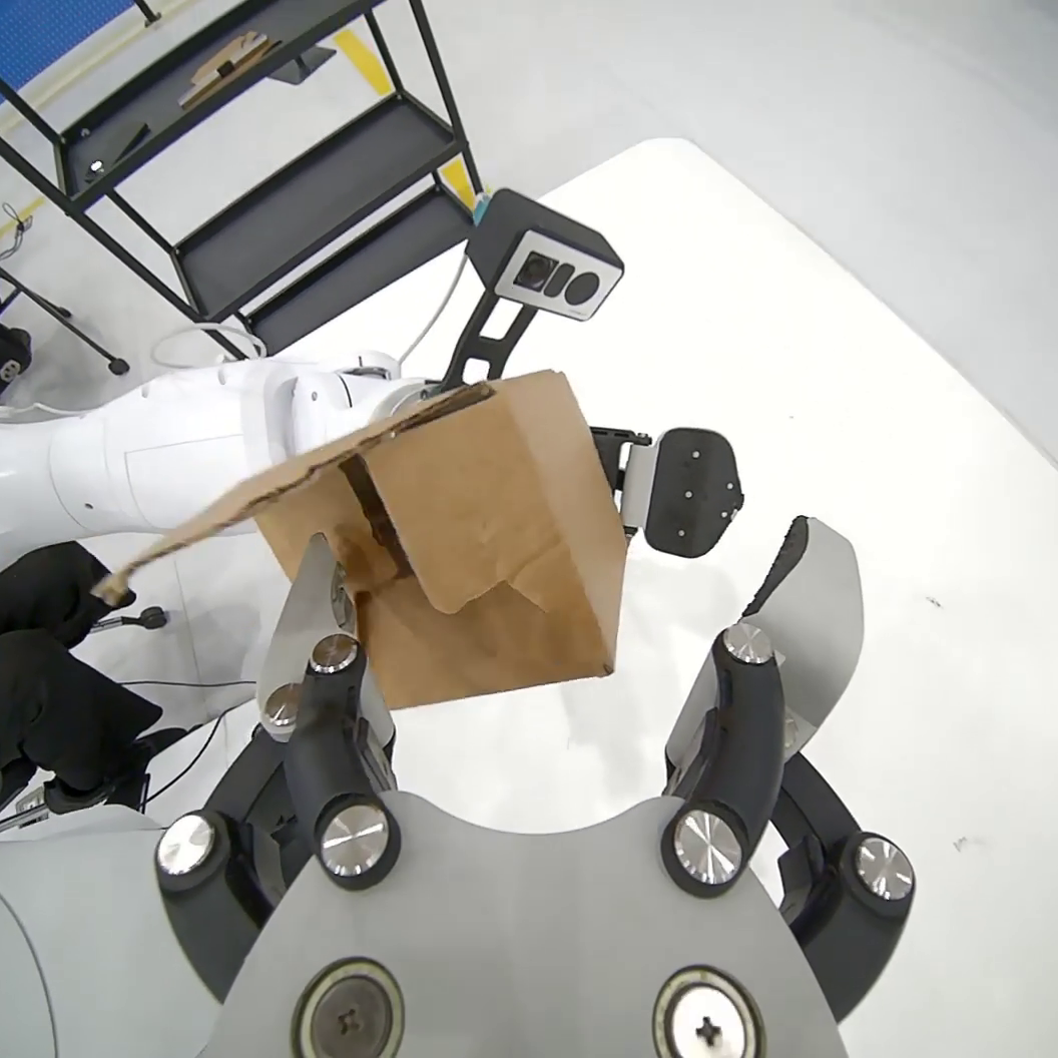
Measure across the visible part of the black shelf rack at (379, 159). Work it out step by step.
Real size: about 61.2 cm
Edge pixels: (204, 27), (217, 321)
Size in pixels = sqrt((217 - 204)^2 + (321 - 27)^2) = 294 px
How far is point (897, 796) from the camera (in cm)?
29.9
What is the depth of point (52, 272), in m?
1.741
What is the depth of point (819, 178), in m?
1.309
